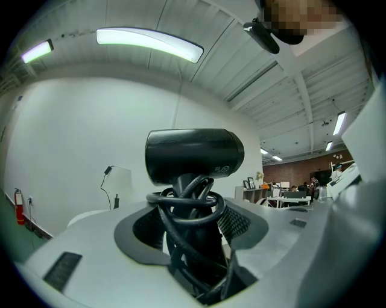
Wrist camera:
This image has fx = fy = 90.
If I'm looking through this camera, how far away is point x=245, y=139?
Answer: 157.8 cm.
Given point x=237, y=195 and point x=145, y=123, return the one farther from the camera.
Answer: Point x=237, y=195.
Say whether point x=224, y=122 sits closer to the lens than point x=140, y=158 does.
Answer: No.
